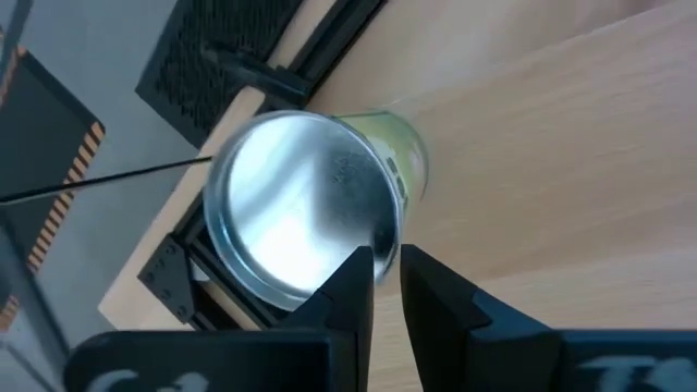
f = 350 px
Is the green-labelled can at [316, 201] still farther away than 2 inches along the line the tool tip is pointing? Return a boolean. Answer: false
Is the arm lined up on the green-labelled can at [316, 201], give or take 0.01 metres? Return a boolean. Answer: false
